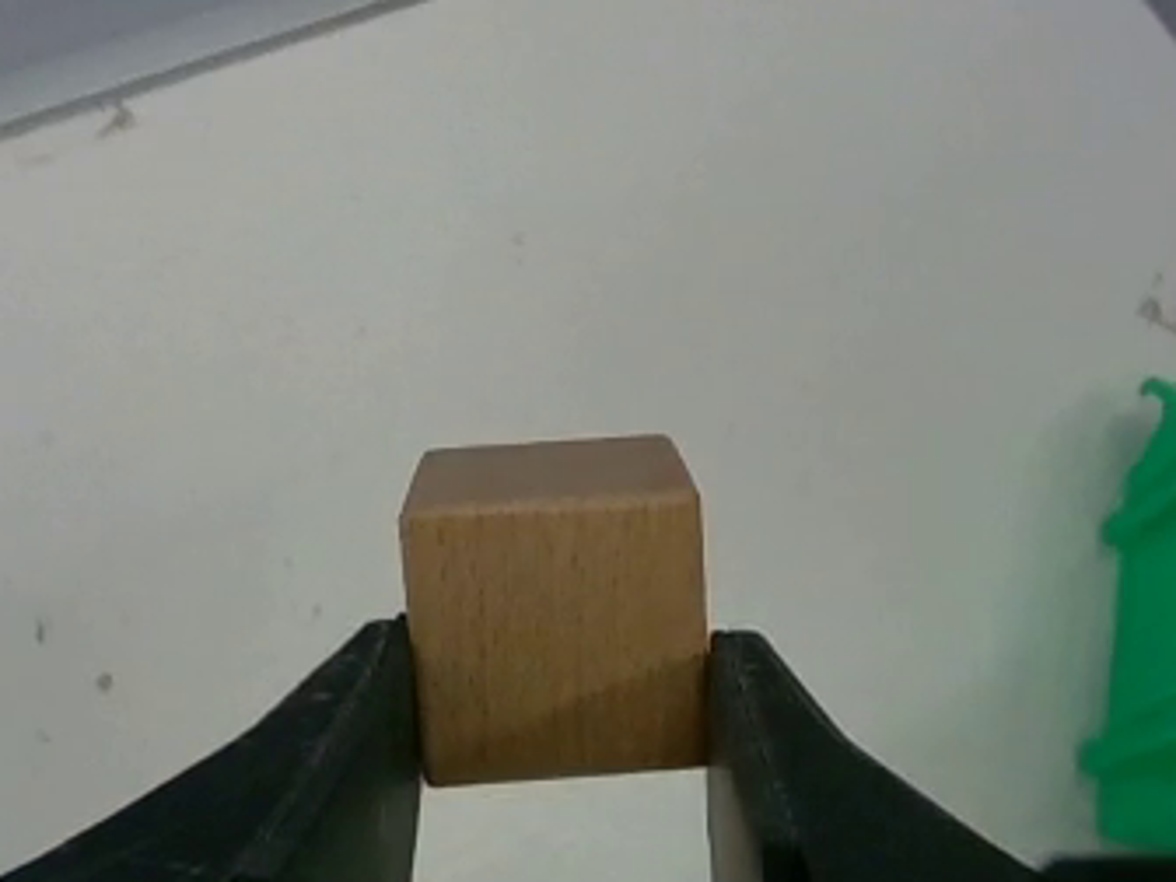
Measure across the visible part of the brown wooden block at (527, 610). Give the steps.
Physical span ≈ 2.9 cm
Edges: (411, 621), (701, 596)
Span in pixels = √((701 - 411)² + (621 - 596)²) = 291 px
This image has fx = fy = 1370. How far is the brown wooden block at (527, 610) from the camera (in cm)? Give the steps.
Depth = focal length · physical span / span in pixels = 1370 · 2.9 / 291 = 13.7 cm
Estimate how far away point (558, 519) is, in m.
0.136
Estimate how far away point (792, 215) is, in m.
0.562
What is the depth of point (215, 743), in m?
0.441
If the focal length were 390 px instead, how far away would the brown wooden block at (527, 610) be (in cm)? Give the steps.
Depth = focal length · physical span / span in pixels = 390 · 2.9 / 291 = 3.9 cm
